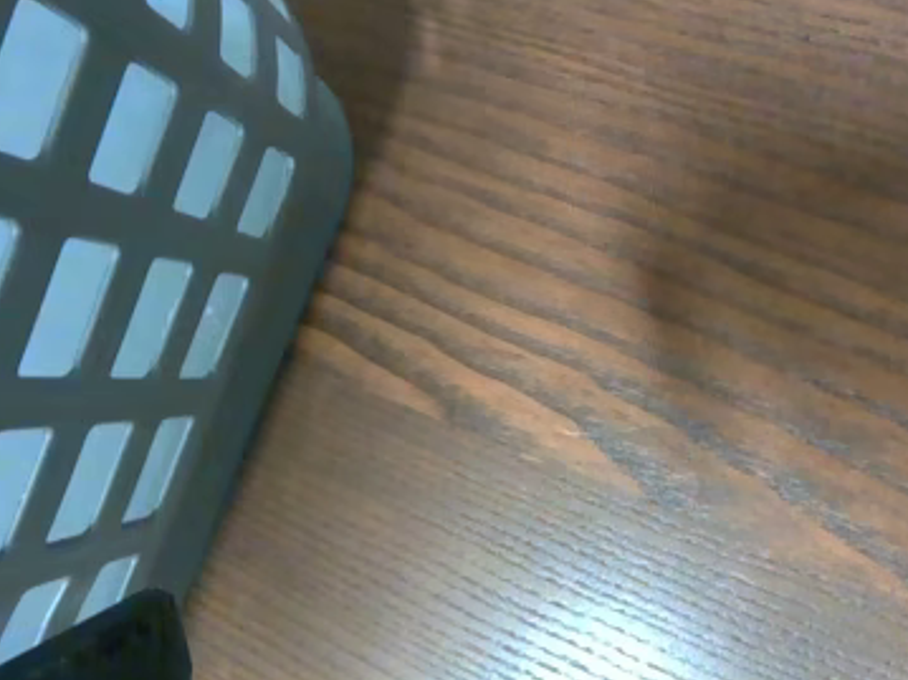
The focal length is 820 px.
Move the jaws to point at the grey basket at (51, 130): how far each way?

left: 7.6 centimetres / up: 4.8 centimetres

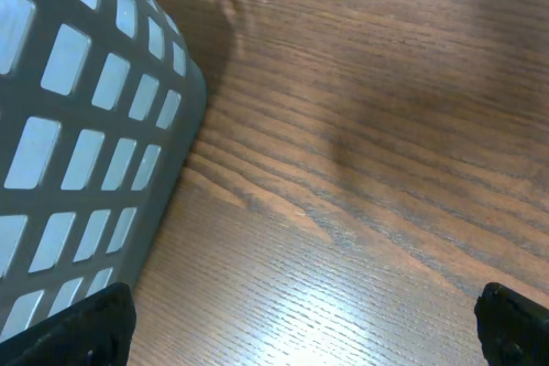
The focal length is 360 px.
Move the jaws to point at the grey basket at (68, 149): how far each way?

left: 8.3 centimetres / up: 2.5 centimetres

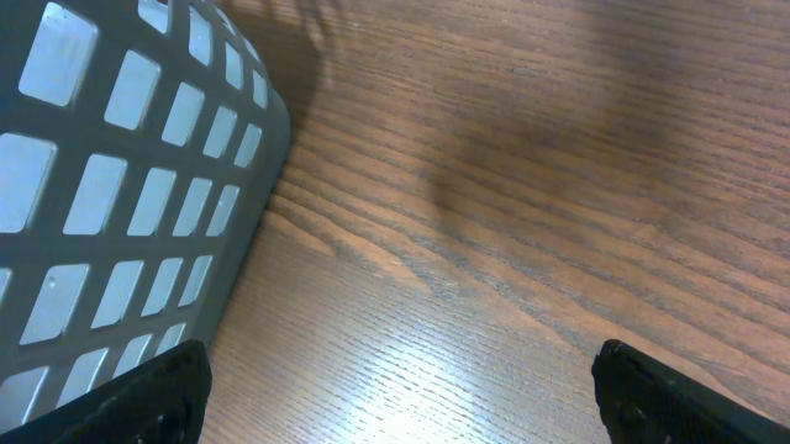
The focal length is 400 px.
Move the jaws to point at the grey basket at (143, 115): how far each way?

left: 7.6 centimetres / up: 4.8 centimetres

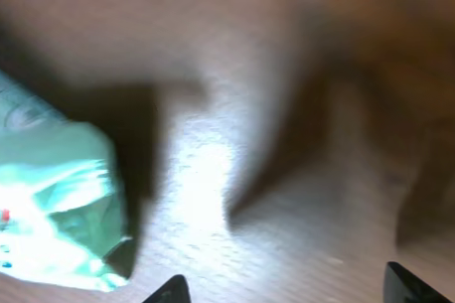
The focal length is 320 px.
Move the jaws to point at the mint wipes packet at (44, 218): how far each way?

left: 6.6 centimetres / up: 2.3 centimetres

